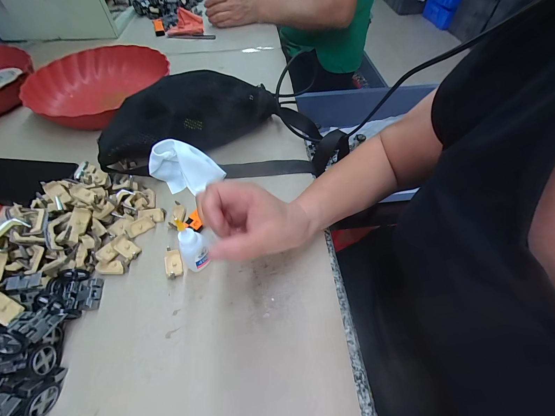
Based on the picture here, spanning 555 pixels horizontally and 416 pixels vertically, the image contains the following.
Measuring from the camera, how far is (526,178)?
147mm

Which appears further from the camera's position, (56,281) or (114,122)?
(114,122)

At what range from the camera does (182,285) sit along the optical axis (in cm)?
28.1

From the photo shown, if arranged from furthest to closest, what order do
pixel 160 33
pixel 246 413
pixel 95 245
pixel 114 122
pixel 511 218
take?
pixel 160 33
pixel 114 122
pixel 95 245
pixel 246 413
pixel 511 218

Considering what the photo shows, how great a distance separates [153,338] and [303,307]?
155 millimetres

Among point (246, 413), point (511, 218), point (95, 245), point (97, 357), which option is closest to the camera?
point (511, 218)

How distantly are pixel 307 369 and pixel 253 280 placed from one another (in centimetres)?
10.1

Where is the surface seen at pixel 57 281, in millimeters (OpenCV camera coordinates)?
(-233, 77, 265)

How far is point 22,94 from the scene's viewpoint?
0.434m

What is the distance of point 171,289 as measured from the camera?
0.916ft

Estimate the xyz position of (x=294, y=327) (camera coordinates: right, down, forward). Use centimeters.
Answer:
(1.7, 12.2, 25.6)

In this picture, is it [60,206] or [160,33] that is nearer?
[60,206]

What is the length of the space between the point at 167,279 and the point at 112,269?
0.067m

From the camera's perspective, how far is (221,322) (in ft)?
0.841

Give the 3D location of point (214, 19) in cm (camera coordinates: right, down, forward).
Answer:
(-17.5, -51.9, 69.0)

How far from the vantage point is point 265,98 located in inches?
15.65

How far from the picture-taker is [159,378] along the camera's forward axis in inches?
9.17

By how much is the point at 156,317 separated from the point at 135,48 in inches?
21.36

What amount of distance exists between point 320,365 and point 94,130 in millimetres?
497

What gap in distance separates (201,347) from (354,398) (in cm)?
14.7

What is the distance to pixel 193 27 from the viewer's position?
68.6 centimetres

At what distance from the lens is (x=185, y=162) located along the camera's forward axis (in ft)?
1.113
